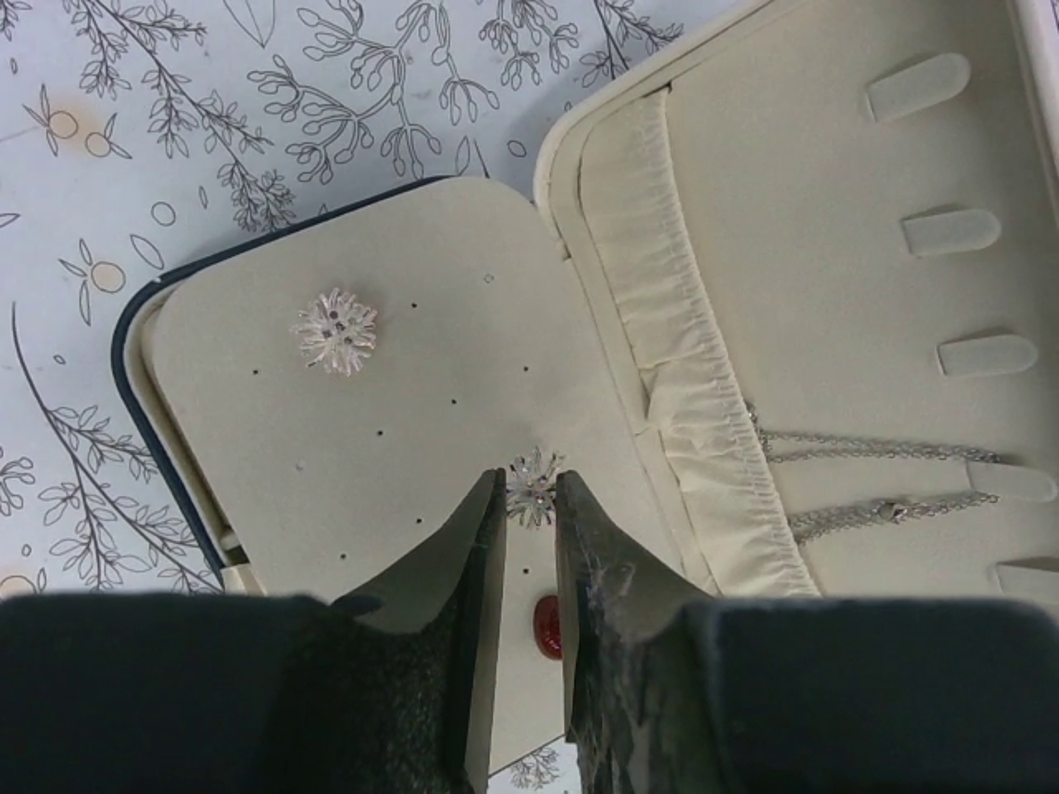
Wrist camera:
Tell which is farther away: the red bead or the similar earring near (336, 331). Return JSON. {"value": "red bead"}
The red bead near (546, 621) to the small silver starburst earring near (533, 492), how far, in cm? Return JSON. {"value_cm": 3.7}
How much distance separates the camera from the open navy case, in cm? Return JSON. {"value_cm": 16.3}
